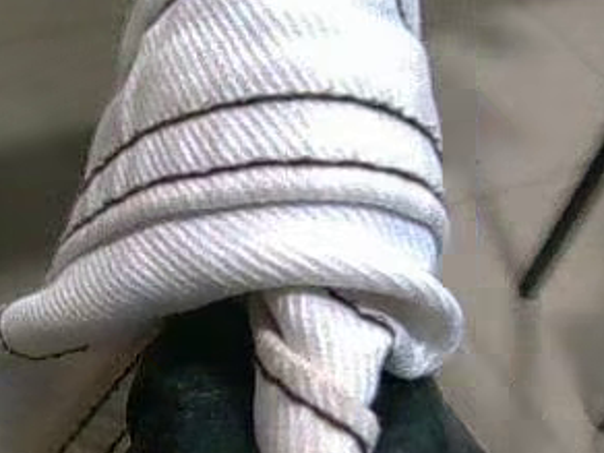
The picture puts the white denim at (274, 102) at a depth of 0.07 meters.
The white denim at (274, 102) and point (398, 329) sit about 0.02 meters from each other.
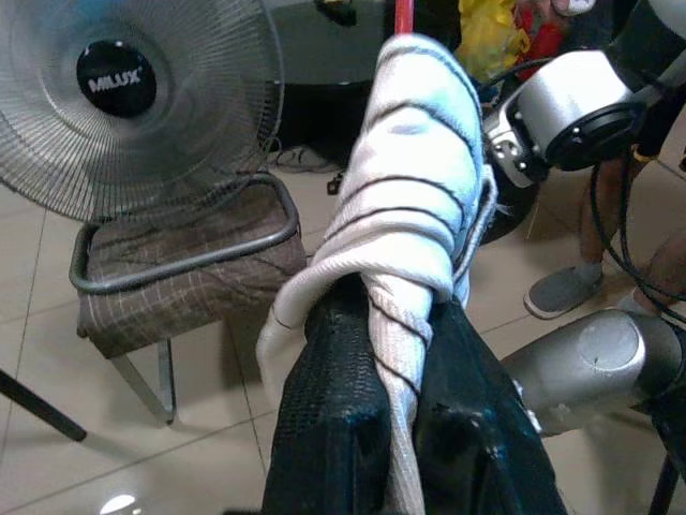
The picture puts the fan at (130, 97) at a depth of 0.62 meters.
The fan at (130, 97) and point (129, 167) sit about 0.14 meters from each other.
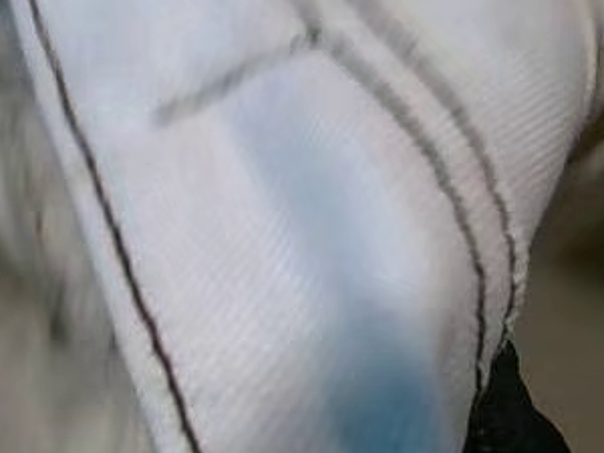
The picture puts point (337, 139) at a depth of 0.07 meters.
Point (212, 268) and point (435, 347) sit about 0.02 meters from each other.
